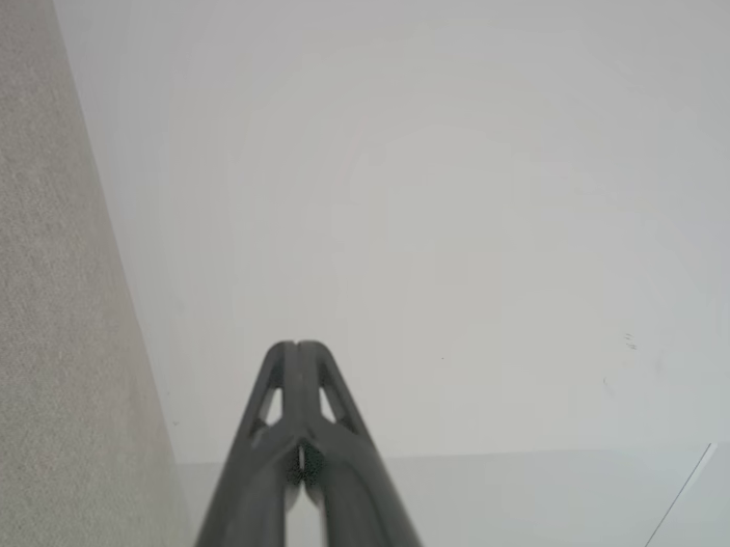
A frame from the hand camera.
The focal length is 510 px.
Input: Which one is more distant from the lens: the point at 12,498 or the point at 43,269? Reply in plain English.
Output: That's the point at 43,269.
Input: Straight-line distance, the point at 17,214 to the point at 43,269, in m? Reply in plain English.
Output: Somewhere around 0.036 m.
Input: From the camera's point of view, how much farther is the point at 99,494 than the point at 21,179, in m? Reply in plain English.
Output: 0.072 m behind.
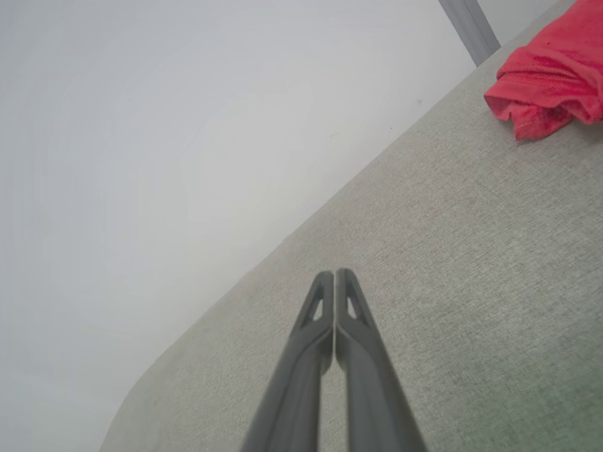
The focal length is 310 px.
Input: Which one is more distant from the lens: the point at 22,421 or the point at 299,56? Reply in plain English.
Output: That's the point at 22,421.
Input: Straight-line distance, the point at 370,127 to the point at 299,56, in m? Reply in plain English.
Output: Somewhere around 0.173 m.
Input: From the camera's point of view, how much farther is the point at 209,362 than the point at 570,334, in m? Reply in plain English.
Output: 0.260 m behind.
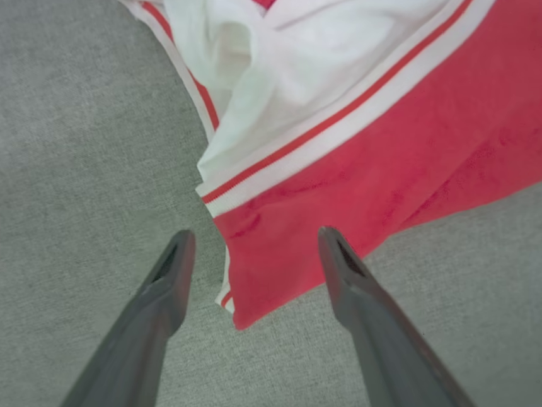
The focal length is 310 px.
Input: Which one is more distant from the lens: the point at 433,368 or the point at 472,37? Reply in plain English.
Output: That's the point at 472,37.
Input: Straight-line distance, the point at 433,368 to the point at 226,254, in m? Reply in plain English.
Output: Somewhere around 0.121 m.
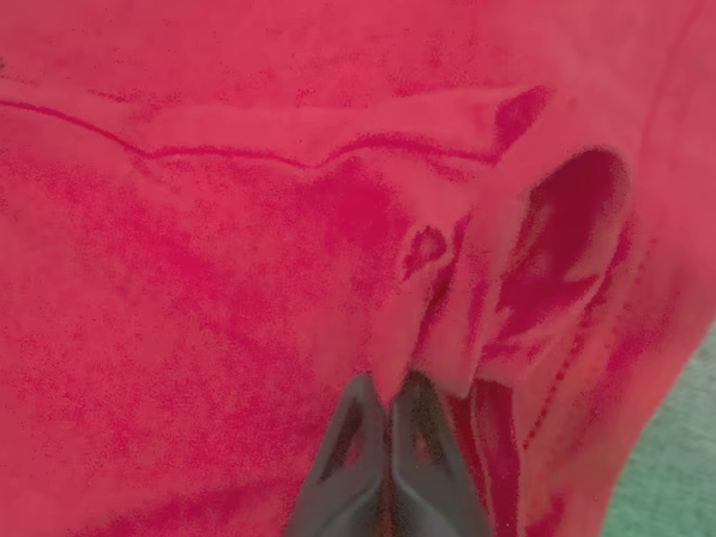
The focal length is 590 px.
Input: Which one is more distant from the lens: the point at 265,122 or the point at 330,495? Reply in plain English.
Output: That's the point at 265,122.
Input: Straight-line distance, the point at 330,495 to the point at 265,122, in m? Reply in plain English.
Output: Somewhere around 0.075 m.
